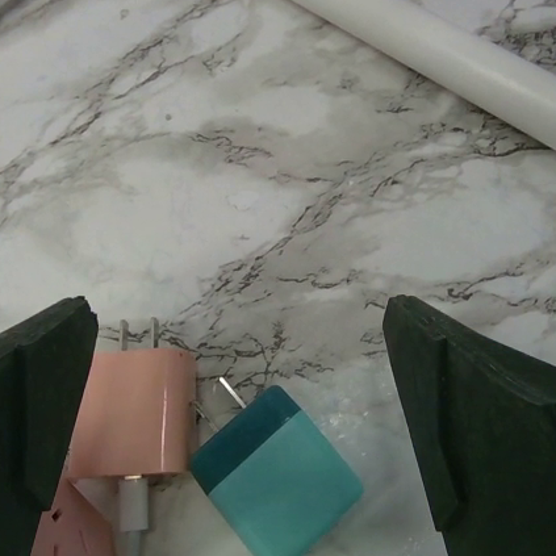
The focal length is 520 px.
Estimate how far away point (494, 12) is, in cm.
26.4
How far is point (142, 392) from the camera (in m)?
0.179
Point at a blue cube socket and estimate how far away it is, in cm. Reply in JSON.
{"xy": [270, 469], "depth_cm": 16.4}
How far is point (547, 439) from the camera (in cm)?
6.8
